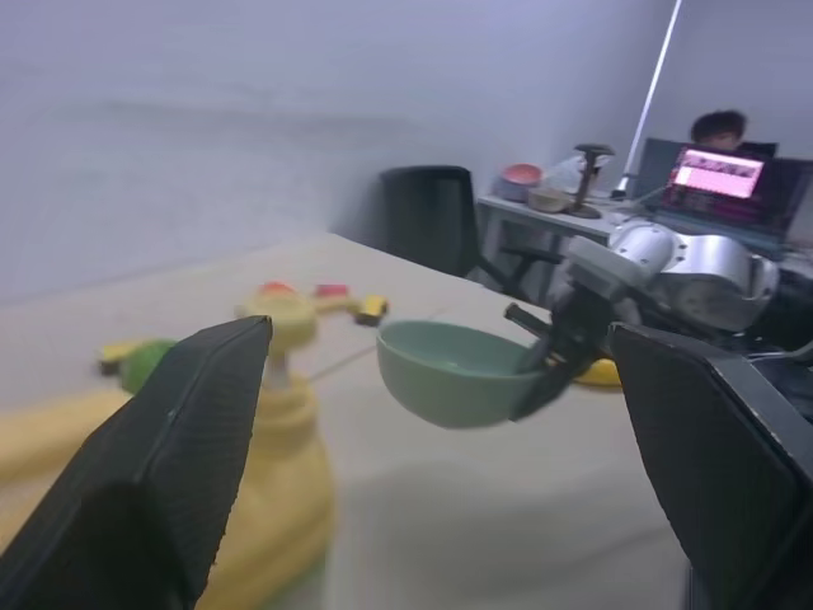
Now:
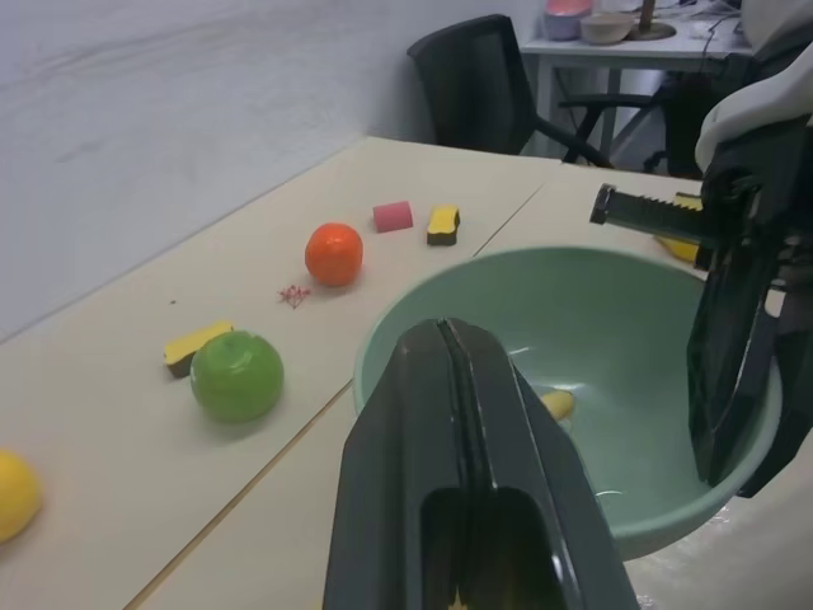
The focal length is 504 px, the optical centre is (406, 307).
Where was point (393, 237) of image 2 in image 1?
[328, 309]
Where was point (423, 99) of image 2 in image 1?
[385, 216]
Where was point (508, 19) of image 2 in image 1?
[468, 173]
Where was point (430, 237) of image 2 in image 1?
[359, 315]
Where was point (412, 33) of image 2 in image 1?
[387, 163]
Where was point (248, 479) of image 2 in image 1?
hidden
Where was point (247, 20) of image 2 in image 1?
[254, 118]
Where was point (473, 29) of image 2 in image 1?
[438, 173]
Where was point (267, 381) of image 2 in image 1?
hidden
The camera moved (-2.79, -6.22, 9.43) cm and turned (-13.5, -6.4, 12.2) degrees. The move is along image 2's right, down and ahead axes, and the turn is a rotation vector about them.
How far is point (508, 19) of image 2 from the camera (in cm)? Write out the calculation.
In image 1: (468, 173)
Lens distortion: small
Corrected for the turn = (468, 173) rotated by (13.5, 6.4, -12.2) degrees = (488, 13)
Disparity in x = 488 - 508 = -20 px
Pixels from centre = 488 - 406 = 82 px
Depth = (focal length * move right - pixels from centre * move ahead) / disparity = (504 * (-2.79) - 82 * 9.43) / (-20) = (-1406.16 - 773.26) / (-20) = -2179.42 / (-20) = 109.0 cm
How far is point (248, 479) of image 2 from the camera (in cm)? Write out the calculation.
In image 1: hidden, so can't triangulate
Depth ~ 33.9 cm
